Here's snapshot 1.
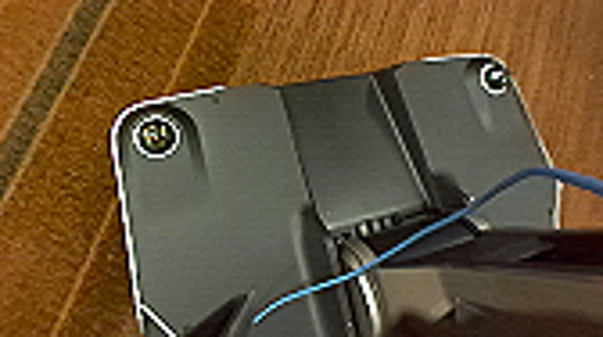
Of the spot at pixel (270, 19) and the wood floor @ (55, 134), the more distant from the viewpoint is the spot at pixel (270, 19).
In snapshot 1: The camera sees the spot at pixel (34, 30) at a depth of 65.4 centimeters.
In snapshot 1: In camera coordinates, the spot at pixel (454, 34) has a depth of 92.2 centimeters.
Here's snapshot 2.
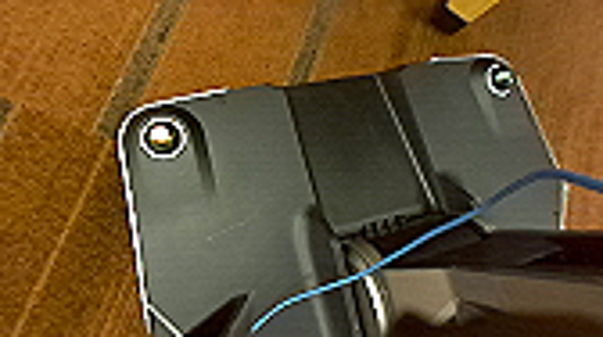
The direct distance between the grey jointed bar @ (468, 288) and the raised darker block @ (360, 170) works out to 26.5 centimeters.
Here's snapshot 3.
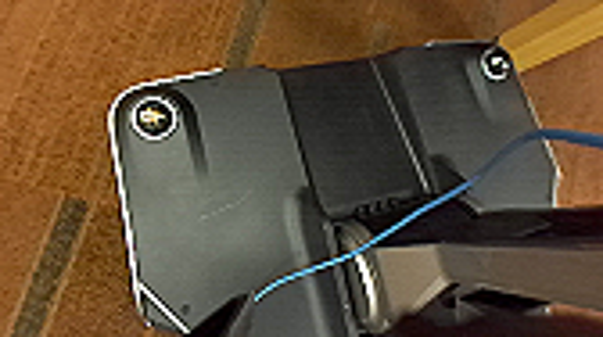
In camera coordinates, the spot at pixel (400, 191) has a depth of 48.1 centimeters.
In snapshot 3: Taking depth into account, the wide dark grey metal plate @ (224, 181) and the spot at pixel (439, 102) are 35.6 centimeters apart.
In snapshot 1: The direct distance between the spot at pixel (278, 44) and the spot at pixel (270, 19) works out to 6.2 centimeters.
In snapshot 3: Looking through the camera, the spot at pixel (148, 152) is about 39.3 centimeters away.
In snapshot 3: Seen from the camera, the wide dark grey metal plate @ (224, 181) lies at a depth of 40.6 centimeters.
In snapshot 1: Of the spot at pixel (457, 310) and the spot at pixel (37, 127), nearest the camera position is the spot at pixel (457, 310).
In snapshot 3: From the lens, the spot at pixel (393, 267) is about 31.2 centimeters away.
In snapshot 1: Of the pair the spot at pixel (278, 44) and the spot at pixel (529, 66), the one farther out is the spot at pixel (529, 66).
